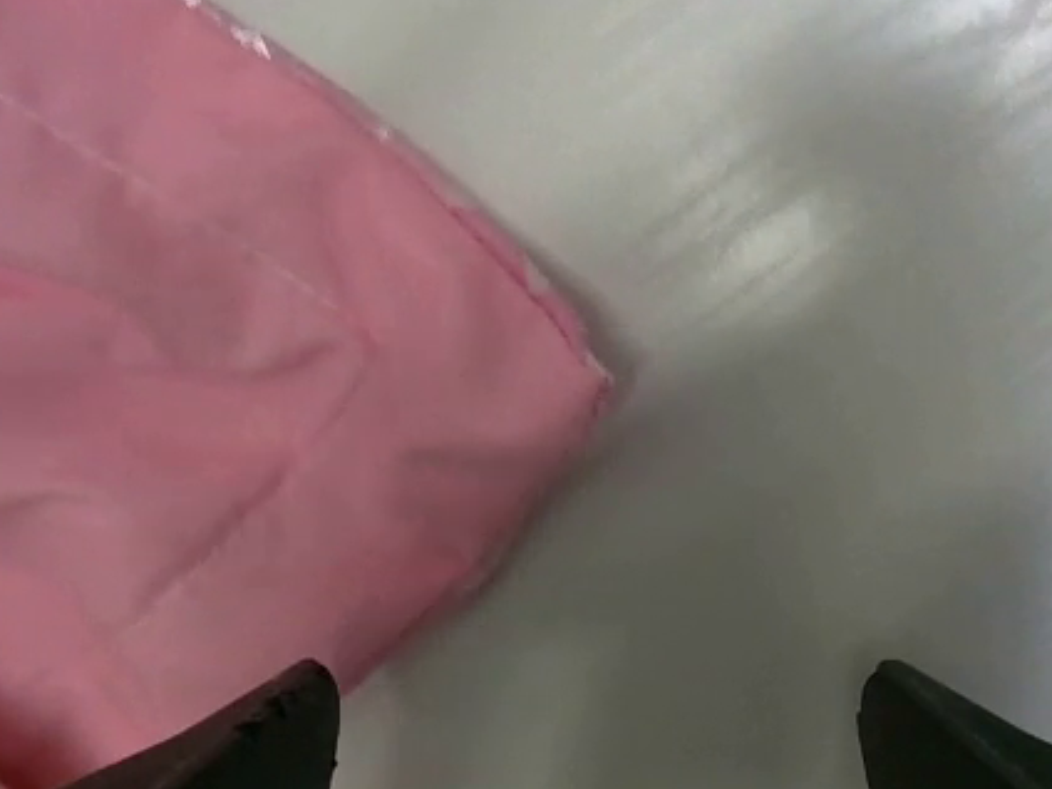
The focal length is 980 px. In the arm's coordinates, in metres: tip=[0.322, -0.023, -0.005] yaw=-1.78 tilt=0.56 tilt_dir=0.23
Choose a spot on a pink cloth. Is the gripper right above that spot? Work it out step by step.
Pink cloth: pixel (187, 400)
Where the gripper would land: (609, 663)
Gap right in the picture ≈ -0.065 m
Gap up in the picture ≈ 0.041 m
Picture right, in the arm's axes = (cos(yaw), sin(yaw)) = (cos(-1.78), sin(-1.78)) = (-0.208, -0.978)
Picture up, in the arm's axes = (-sin(yaw), cos(yaw)) = (0.978, -0.208)
Move = gap right · picture right + gap up · picture up = -0.065 · (-0.208, -0.978) + 0.041 · (0.978, -0.208) = (0.054, 0.055) m
Target = tip + move = (0.322, -0.023) + (0.054, 0.055) = (0.376, 0.032) m
Length of the move = √(0.054² + 0.055²) = 0.077 m
Lined up (within 0.02 m)? 0.077 ≥ 0.02, so no
